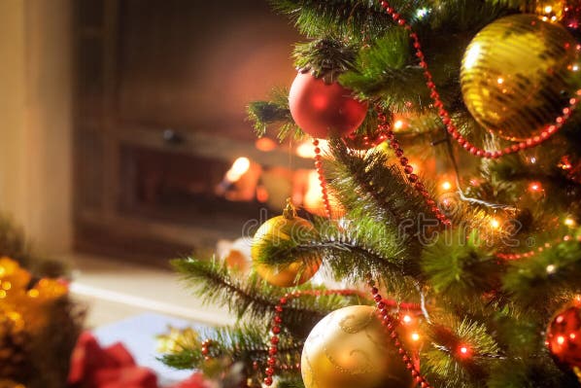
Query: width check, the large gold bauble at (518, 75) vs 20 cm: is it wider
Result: No.
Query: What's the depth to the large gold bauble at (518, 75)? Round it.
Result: 100 cm.
